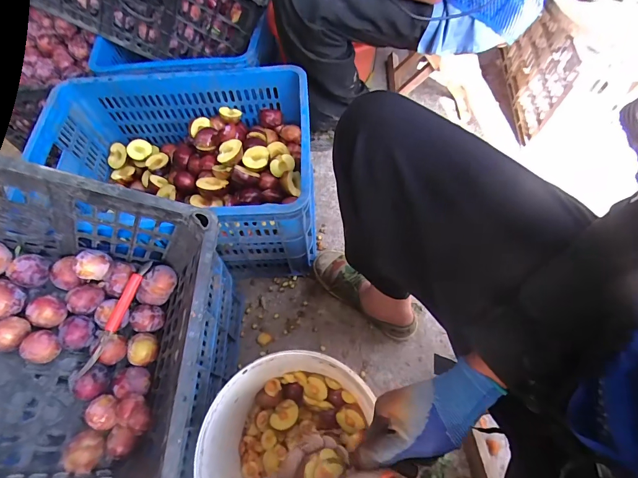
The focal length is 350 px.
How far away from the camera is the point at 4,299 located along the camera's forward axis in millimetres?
494

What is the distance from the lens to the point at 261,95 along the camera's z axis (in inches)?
30.75

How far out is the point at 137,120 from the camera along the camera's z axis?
2.671ft

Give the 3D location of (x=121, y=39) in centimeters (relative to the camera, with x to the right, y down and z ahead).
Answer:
(-44.8, -45.3, 80.0)

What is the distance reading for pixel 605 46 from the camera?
0.777 m

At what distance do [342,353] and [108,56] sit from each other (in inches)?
34.28

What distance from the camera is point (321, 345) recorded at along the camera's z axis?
78.1 cm

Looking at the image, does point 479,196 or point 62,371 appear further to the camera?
point 62,371

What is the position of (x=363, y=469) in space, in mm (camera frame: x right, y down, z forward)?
(43, 222, 339)

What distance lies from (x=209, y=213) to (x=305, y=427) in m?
0.427

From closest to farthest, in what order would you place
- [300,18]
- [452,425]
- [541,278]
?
1. [452,425]
2. [541,278]
3. [300,18]

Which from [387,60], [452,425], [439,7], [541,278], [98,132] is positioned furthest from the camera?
[387,60]

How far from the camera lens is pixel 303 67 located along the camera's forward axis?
0.739 meters

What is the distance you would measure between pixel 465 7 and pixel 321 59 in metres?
0.295

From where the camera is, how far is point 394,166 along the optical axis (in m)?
0.373

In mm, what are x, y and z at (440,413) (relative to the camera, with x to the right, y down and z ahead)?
(116, 167, 336)

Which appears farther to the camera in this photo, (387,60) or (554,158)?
(387,60)

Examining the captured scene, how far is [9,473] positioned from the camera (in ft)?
1.511

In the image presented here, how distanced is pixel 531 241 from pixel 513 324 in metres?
0.088

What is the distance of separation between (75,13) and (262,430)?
36.41 inches

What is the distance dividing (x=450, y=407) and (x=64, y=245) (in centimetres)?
57.2

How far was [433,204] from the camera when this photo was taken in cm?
38.7

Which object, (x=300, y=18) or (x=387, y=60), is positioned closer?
(x=300, y=18)
